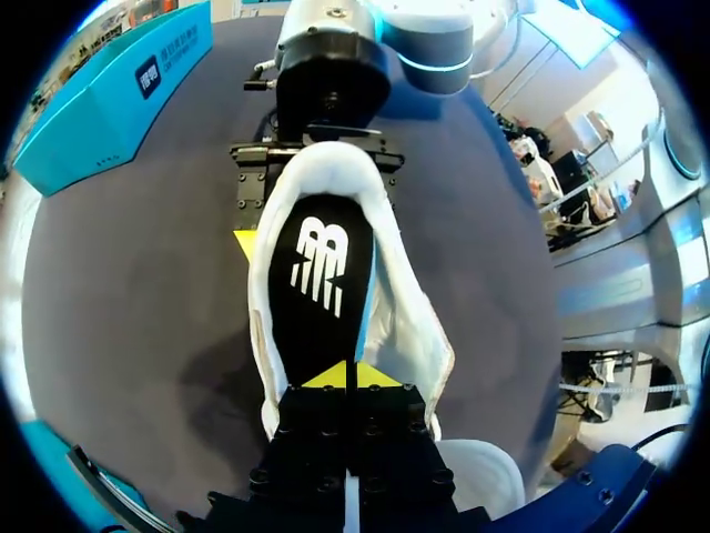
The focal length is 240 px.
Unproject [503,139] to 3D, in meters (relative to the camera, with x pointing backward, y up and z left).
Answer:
(-0.358, 0.275, -0.312)

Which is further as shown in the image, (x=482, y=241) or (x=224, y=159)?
(x=482, y=241)

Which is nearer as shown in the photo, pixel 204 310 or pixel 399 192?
pixel 204 310

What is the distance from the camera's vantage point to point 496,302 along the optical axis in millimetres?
245

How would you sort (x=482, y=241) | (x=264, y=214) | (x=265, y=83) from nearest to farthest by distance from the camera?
1. (x=264, y=214)
2. (x=265, y=83)
3. (x=482, y=241)

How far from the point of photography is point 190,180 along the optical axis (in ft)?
0.628

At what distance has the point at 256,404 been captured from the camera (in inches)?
6.36

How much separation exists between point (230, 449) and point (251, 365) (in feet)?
0.290

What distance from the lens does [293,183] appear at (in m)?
0.105

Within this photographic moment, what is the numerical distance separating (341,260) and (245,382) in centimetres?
13.5

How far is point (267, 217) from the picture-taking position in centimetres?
11.1

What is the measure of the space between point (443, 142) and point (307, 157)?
28.5 cm

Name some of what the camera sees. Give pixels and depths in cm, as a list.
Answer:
- white logo [325, 275]: 11.9 cm

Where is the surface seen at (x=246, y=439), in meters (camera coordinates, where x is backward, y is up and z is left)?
(-0.150, -0.145, 0.092)

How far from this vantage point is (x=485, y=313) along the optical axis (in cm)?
23.7

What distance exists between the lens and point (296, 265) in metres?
0.118

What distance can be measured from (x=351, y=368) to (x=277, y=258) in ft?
0.215

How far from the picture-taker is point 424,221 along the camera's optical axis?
0.244 metres
